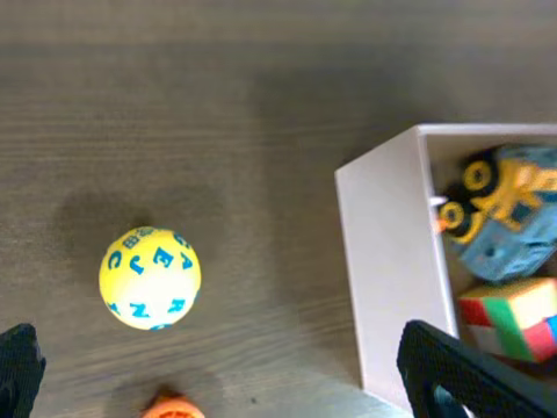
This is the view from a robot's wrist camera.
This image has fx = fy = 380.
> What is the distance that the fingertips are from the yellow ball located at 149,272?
135mm
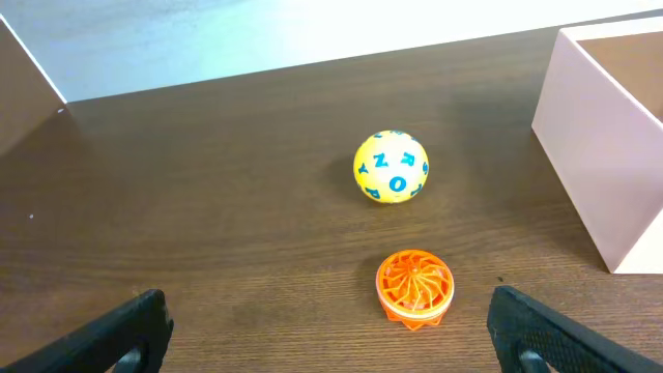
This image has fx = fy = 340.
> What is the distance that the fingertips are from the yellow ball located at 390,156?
194mm
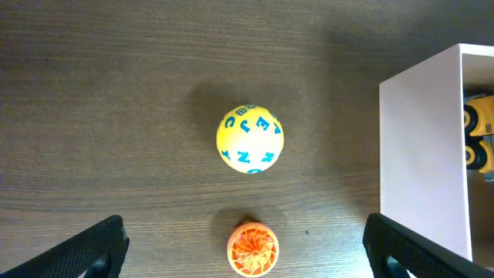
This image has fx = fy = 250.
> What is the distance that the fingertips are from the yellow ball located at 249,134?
130mm
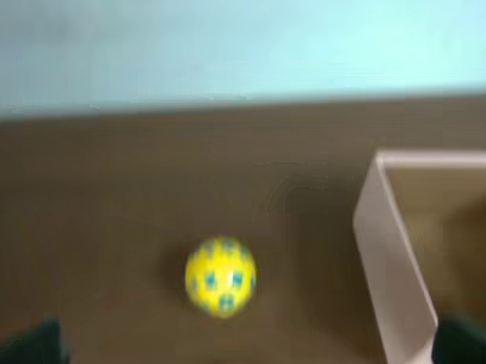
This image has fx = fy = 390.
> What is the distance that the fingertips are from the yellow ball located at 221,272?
243mm
